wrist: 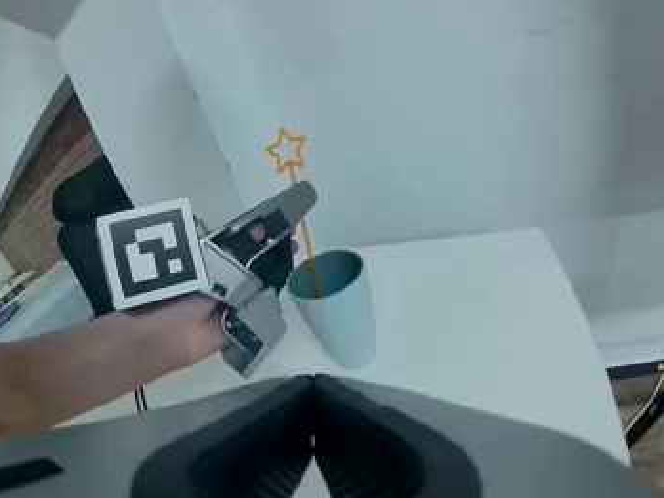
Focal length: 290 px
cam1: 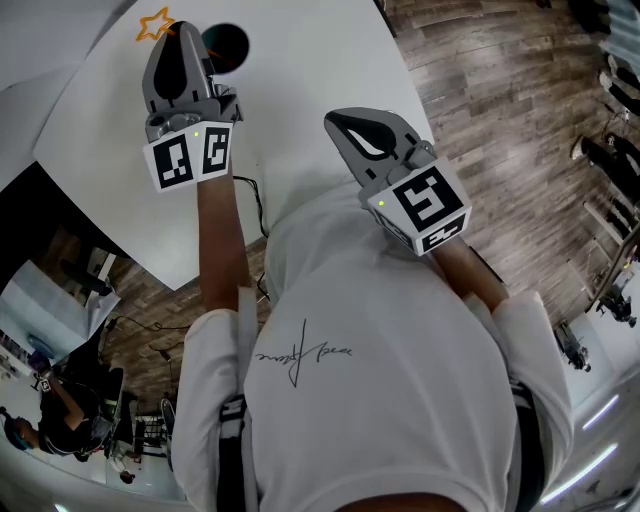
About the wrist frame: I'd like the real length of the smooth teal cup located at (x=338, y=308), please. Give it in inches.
5.4
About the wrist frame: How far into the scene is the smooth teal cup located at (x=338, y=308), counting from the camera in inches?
10.2
